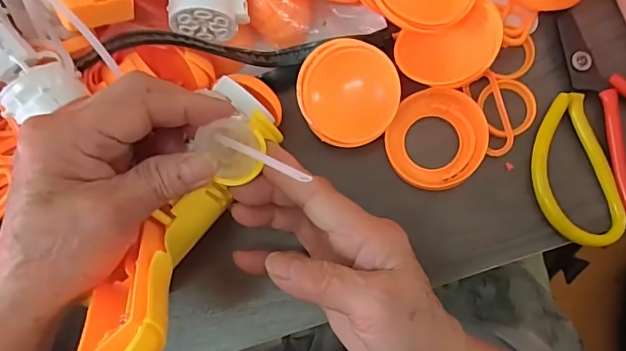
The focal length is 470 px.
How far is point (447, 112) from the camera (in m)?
0.268
